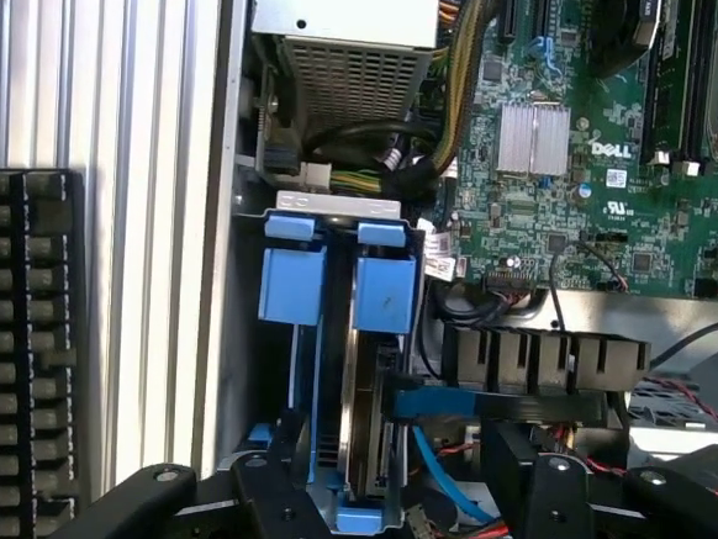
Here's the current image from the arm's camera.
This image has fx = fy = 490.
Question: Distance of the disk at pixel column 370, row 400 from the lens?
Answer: roughly 18.3 centimeters

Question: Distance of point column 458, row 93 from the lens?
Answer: roughly 23.5 centimeters

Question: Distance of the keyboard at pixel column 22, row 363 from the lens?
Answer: roughly 30.3 centimeters

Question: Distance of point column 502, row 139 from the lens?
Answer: roughly 30.2 centimeters

